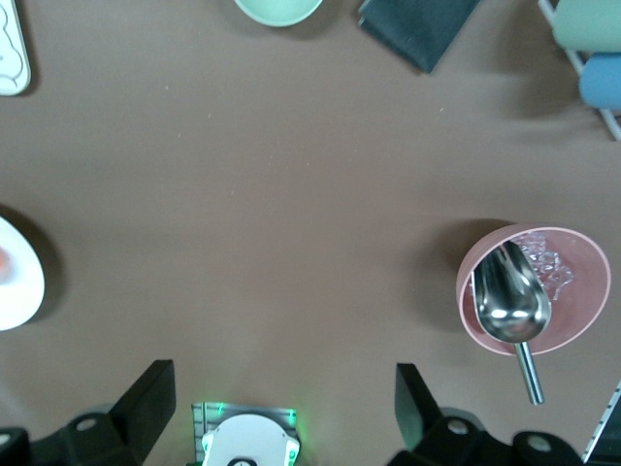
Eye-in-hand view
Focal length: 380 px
what depth is the surface at [349, 71] at
No need to be exact.
49 cm

Is the surface at [311, 363] or is the surface at [247, 58] the farther one from the camera?
The surface at [311, 363]

From this vantage point, how far off is the metal scoop? No need to be exact.
51 cm

